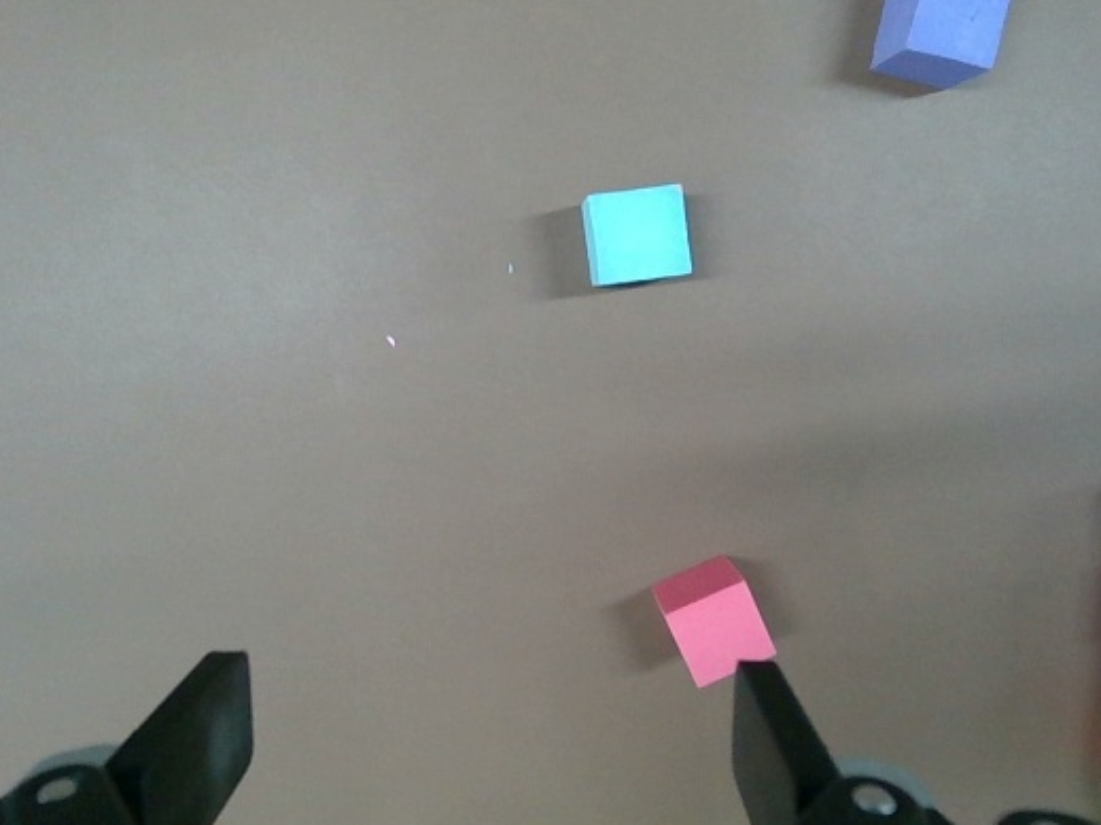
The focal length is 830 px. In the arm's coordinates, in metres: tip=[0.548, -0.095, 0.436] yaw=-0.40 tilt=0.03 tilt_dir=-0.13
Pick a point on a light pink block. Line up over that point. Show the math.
Light pink block: pixel (705, 603)
Spot straight below the gripper: (515, 427)
Gap right in the image ≈ 0.128 m
Gap up in the image ≈ -0.118 m
Image right, in the arm's axes = (cos(yaw), sin(yaw)) = (cos(-0.40), sin(-0.40)) = (0.921, -0.389)
Image up, in the arm's axes = (-sin(yaw), cos(yaw)) = (0.389, 0.921)
Move = gap right × image right + gap up × image up = 0.128 × (0.921, -0.389) + (-0.118) × (0.389, 0.921) = (0.072, -0.158) m
Target = tip + move = (0.548, -0.095) + (0.072, -0.158) = (0.620, -0.253) m
Distance to move = √(0.072² + (-0.158)²) = 0.174 m
Lined up before the move (within 0.02 m)? 0.174 ≥ 0.02, so no
